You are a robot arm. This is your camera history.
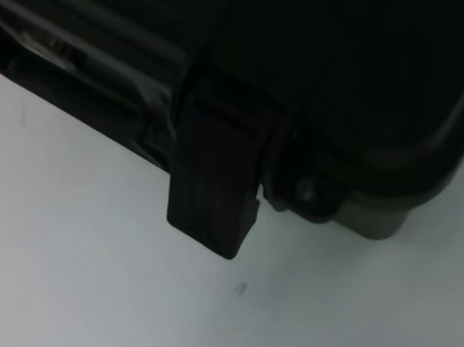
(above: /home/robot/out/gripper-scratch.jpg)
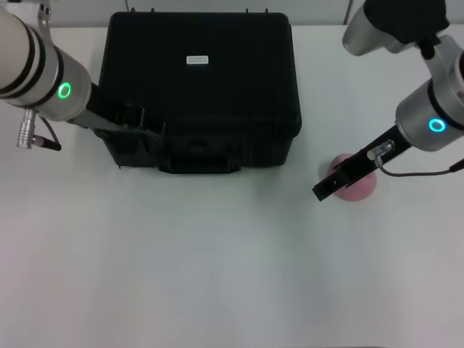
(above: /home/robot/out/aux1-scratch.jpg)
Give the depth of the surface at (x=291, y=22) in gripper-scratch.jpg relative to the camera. 0.195 m.
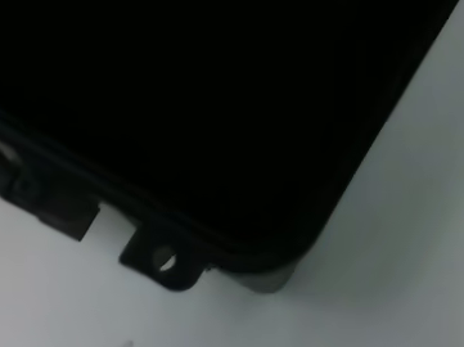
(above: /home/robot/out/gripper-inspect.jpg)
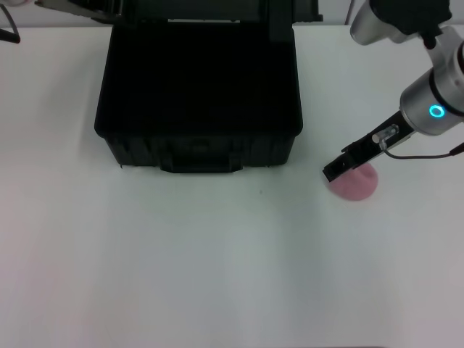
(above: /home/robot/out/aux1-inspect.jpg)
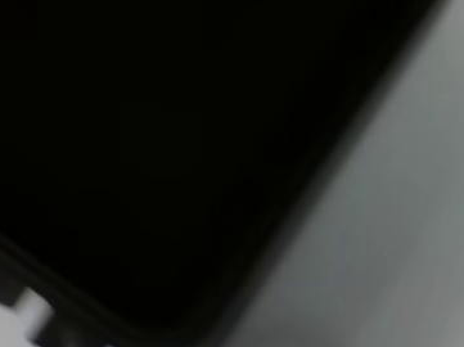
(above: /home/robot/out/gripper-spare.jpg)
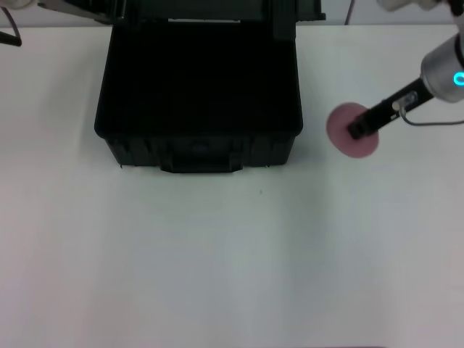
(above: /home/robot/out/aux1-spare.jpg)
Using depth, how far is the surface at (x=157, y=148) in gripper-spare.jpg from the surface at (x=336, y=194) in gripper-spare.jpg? 0.071 m.
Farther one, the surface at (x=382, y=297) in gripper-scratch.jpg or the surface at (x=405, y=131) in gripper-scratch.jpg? The surface at (x=382, y=297) in gripper-scratch.jpg.
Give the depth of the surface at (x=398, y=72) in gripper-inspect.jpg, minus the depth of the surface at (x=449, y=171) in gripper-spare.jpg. -0.118 m.
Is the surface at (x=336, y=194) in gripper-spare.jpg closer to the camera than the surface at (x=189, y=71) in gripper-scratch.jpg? No.
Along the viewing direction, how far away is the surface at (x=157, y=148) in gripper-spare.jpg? 0.309 m.
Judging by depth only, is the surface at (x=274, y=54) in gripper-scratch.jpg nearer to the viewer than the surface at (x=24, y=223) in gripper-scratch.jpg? Yes.
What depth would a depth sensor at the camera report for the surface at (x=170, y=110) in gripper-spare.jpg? 0.313 m.
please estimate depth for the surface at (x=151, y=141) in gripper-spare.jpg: 0.309 m.
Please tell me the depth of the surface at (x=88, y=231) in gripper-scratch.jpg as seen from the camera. 0.307 m.
